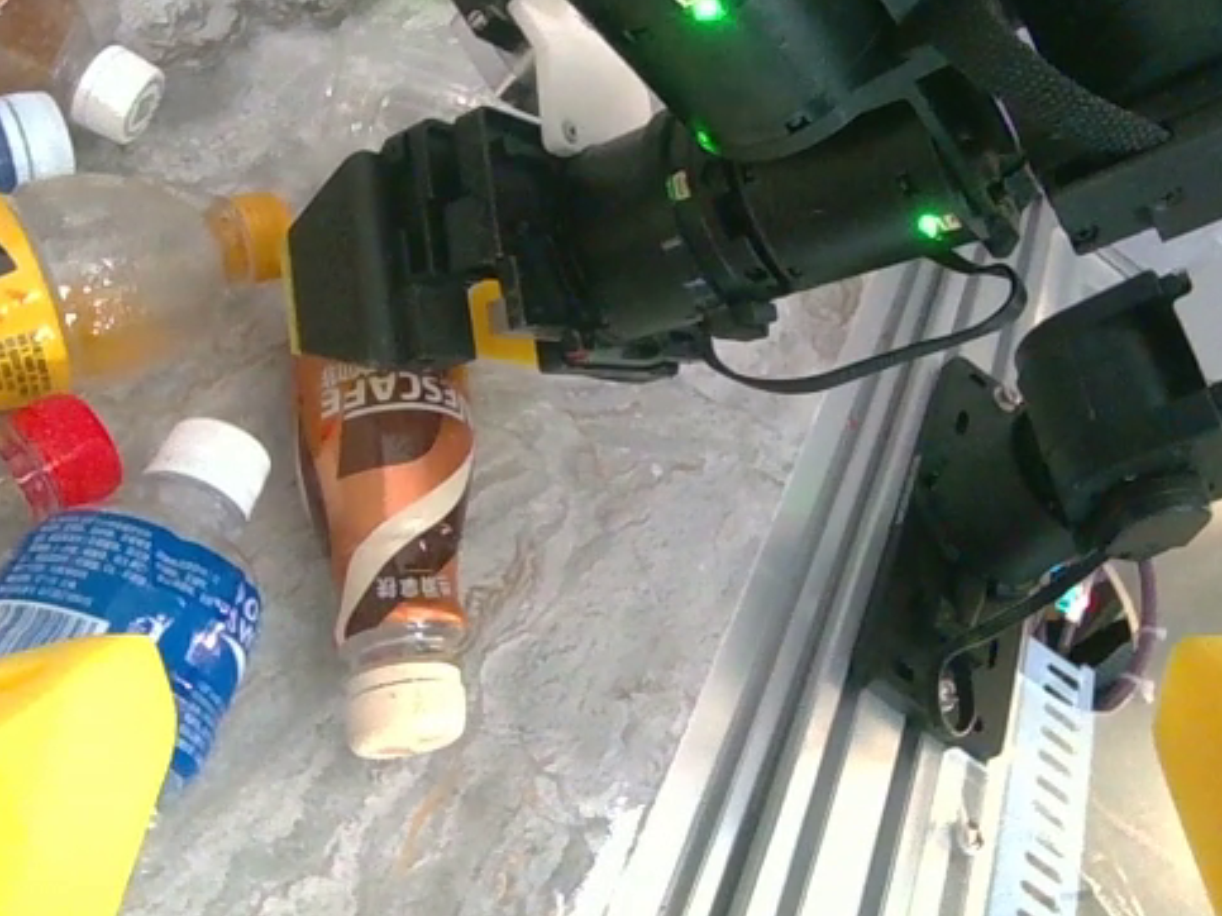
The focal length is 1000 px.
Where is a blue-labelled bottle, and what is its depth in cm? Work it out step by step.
Position in the image: (142, 565)
Endpoints: (41, 525), (255, 635)
Apparent size = √((255 - 41)² + (635 - 525)²) = 241 px
Physical size ≈ 5.8 cm
Distance = focal length · physical size / apparent size = 1000 · 5.8 / 241 = 24.1 cm
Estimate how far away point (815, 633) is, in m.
0.393
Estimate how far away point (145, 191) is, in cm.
30.7
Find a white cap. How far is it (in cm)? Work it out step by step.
Position in the image: (408, 709)
Endpoints: (348, 717), (463, 702)
Apparent size = √((463 - 348)² + (717 - 702)²) = 116 px
Physical size ≈ 3.1 cm
Distance = focal length · physical size / apparent size = 1000 · 3.1 / 116 = 26.7 cm
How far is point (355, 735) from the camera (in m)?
0.269
